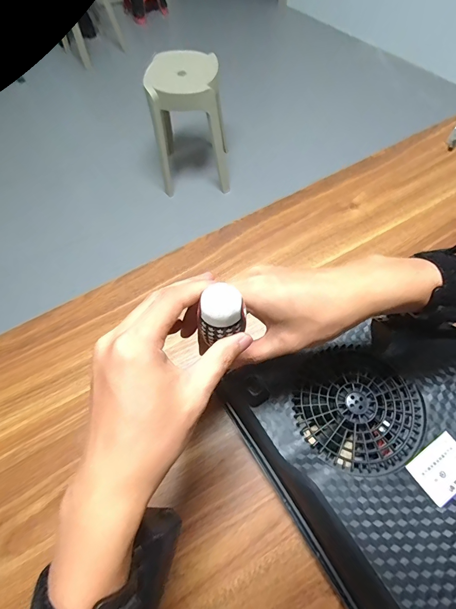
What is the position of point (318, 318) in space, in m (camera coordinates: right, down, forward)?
(0.068, 0.011, 0.254)

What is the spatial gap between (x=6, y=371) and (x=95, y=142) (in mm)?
2323

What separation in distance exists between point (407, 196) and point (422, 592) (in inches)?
19.28

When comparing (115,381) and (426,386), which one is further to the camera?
(426,386)

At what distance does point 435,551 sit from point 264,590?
0.158 metres

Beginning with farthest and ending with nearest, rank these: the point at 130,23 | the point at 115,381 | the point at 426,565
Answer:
the point at 130,23, the point at 426,565, the point at 115,381

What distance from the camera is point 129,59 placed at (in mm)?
2131

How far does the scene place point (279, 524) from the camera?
343 mm

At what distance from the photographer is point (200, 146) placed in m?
1.702

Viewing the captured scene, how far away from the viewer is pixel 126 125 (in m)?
2.303

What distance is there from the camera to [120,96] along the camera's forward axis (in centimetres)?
222.2

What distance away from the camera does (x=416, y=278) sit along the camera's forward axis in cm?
25.1

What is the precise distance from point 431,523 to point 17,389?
1.504 feet

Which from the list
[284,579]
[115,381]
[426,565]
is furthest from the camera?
[284,579]

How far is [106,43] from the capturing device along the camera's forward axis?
205.9cm

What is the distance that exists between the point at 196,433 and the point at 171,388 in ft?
0.673

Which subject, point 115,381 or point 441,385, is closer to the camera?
point 115,381

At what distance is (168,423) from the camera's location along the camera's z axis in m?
0.193

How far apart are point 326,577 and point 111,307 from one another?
38.5 cm

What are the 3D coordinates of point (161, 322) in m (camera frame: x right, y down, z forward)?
(-0.040, 0.011, 0.208)

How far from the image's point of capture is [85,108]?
219.5 cm

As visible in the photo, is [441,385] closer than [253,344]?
No

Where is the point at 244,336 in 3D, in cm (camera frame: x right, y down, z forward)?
(1.2, 2.3, 24.2)
